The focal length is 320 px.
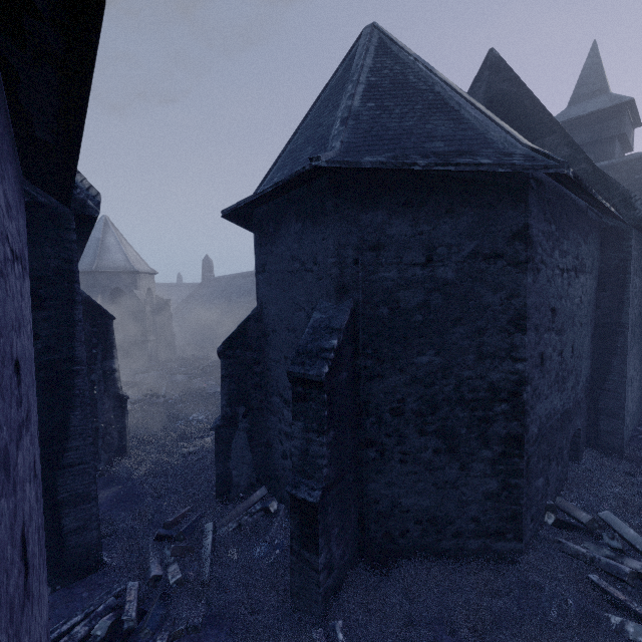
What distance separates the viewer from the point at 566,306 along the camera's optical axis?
7.18 m

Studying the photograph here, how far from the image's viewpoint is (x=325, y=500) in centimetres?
497

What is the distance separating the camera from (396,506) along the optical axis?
5.89m

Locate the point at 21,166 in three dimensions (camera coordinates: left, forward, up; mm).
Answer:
(4566, 4895, 2363)

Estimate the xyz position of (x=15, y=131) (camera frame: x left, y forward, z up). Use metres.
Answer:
(3.73, 3.92, 2.31)

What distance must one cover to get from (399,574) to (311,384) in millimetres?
4058

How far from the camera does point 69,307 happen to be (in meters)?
5.84

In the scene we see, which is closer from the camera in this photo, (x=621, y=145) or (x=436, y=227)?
(x=436, y=227)

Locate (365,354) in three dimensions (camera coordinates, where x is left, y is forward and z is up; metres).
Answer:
(-0.79, 5.69, -0.60)

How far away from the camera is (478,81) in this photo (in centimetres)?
1166

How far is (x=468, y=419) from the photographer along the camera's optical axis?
18.8ft

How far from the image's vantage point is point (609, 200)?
9086 millimetres

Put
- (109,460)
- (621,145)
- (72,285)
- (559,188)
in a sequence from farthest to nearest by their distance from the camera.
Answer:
1. (621,145)
2. (109,460)
3. (559,188)
4. (72,285)

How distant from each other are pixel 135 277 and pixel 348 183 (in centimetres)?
2456

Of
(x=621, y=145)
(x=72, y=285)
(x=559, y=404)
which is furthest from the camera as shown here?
(x=621, y=145)

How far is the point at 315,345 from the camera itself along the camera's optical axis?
5.23m

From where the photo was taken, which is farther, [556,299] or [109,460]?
[109,460]

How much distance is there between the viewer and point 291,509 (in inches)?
204

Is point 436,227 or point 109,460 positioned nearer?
point 436,227

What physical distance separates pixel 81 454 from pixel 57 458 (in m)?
0.35

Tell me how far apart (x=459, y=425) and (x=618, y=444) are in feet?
24.0

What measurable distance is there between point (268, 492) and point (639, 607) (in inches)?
265

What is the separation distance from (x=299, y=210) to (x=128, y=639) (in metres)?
7.70
